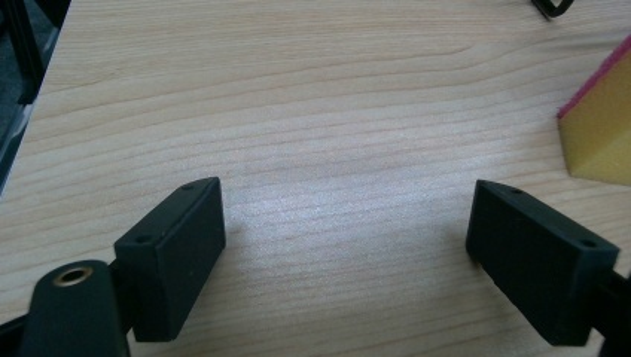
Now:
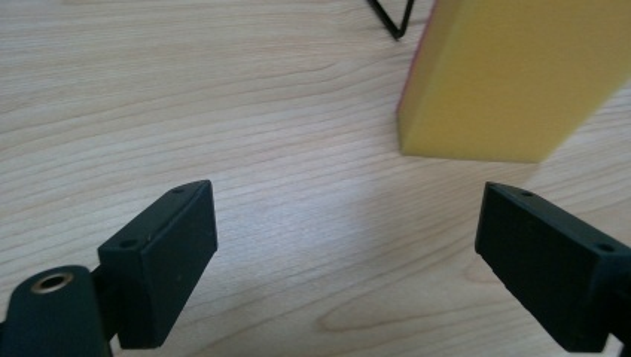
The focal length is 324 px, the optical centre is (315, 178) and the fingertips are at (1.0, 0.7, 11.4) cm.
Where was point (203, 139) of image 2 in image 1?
[312, 132]
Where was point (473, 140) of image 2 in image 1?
out of view
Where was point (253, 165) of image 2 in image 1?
[377, 173]
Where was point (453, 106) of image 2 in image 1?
out of view
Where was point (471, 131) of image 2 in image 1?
out of view
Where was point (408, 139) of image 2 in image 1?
[589, 162]
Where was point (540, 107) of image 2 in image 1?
out of view
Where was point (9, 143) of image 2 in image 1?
[95, 121]
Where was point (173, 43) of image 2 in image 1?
[273, 11]
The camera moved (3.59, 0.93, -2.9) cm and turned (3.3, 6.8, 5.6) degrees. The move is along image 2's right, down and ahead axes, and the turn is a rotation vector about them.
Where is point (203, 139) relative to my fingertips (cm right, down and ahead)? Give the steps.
Same point in image 1: (312, 132)
Lens distortion: small
Corrected for the turn = (312, 132) rotated by (-3.3, -6.8, -5.6) degrees = (270, 153)
Parallax in x = 270 - 203 = 67 px
Pixels from centre = 270 - 315 = -45 px
Depth = (focal length * move right - pixels from centre * move ahead) / parallax = (324 * 3.59 - (-45) * (-2.9)) / 67 = (1163.16 - 130.5) / 67 = 1032.66 / 67 = 15.4 cm
Right of the camera = (x - centre x) * depth / focal length = (203 - 315) * 15.4 / 324 = -5.3 cm
Down from the camera = (y - centre y) * depth / focal length = (139 - 178) * 15.4 / 324 = -1.9 cm
Offset = (right, down, depth) - fingertips = (-5.3, -1.9, 15.4) - (1.0, 0.7, 11.4) = (-6.3, -2.6, 4.0) cm
Between the fingers? no
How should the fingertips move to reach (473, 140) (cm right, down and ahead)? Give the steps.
Same point in image 1: out of view, so can't triangulate
Estimated depth ≈ 14.3 cm
Right of the camera = (x - centre x) * depth / focal length = (473 - 315) * 14.3 / 324 = 7.0 cm
Down from the camera = (y - centre y) * depth / focal length = (140 - 178) * 14.3 / 324 = -1.7 cm
Offset = (right, down, depth) - fingertips = (7.0, -1.7, 14.3) - (1.0, 0.7, 11.4) = (6.0, -2.4, 2.9) cm
Between the fingers? no
